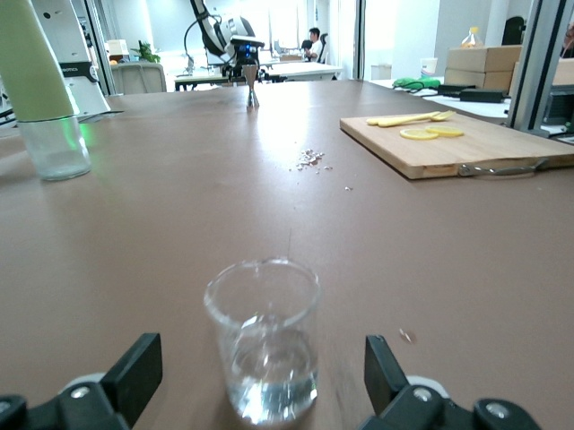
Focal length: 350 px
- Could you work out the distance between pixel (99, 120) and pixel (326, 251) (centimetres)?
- 93.0 centimetres.
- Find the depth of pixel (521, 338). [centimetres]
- 18.9 centimetres.
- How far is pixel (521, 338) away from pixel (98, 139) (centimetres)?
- 78.9 centimetres.
